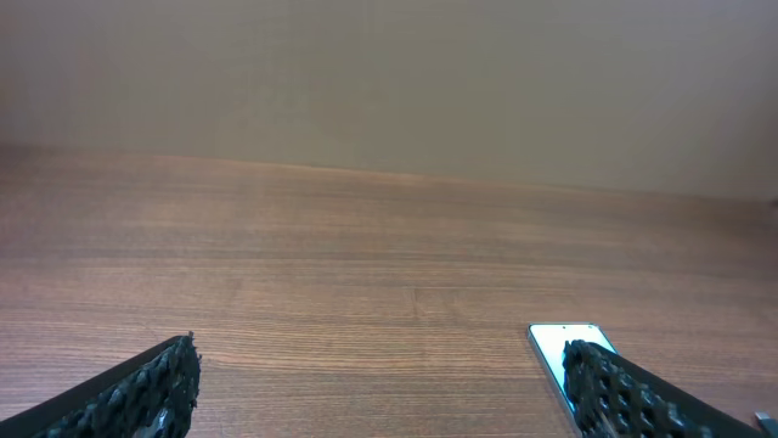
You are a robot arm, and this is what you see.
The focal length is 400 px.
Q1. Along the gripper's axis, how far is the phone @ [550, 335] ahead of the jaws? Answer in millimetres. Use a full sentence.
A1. Moving straight along its axis, the tool tip reaches the level of the phone @ [550, 335] after 196 millimetres.

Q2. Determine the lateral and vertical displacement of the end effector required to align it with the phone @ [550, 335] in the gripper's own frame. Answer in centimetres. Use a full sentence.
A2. Aligning the claw with the phone @ [550, 335] in the gripper frame takes 14.1 centimetres right and 17.1 centimetres down.

